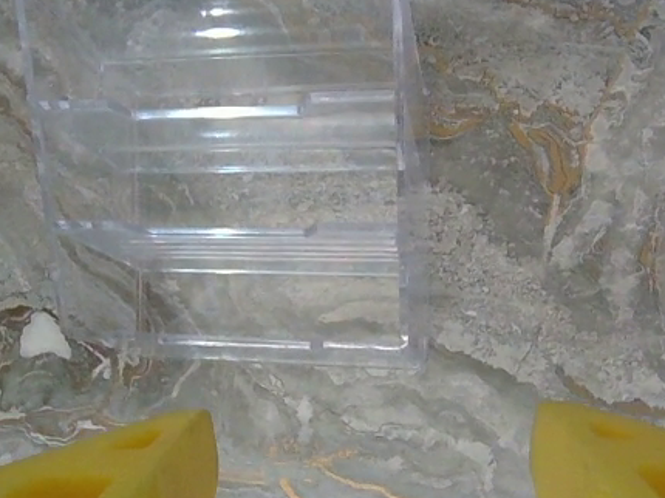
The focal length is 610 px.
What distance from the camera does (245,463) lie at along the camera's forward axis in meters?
0.23

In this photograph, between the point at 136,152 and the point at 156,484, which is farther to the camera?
the point at 136,152

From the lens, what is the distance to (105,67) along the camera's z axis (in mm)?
223

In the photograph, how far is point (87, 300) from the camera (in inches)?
9.15

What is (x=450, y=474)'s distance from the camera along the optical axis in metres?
0.21

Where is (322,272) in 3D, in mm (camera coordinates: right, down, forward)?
(-3, 8, 212)

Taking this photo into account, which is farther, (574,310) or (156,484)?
(574,310)

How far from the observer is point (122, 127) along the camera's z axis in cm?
22.4

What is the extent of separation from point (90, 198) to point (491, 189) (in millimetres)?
146

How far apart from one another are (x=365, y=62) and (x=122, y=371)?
0.472ft

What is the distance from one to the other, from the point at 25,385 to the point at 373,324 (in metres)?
0.14

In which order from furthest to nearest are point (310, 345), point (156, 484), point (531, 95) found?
point (310, 345) → point (531, 95) → point (156, 484)

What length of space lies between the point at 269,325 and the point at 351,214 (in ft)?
0.16

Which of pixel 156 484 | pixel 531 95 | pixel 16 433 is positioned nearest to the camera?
pixel 156 484

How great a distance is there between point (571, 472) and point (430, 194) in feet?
0.43

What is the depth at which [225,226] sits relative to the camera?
0.22 metres

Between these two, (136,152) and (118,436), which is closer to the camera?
(118,436)

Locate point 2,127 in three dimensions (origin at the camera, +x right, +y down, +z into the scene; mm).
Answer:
(-126, -47, 235)

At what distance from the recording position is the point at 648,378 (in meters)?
0.19

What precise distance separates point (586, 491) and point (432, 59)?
6.10 inches

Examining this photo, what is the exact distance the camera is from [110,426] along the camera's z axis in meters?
0.23

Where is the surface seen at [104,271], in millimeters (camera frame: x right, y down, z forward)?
(-84, 8, 230)

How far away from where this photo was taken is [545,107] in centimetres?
19.1
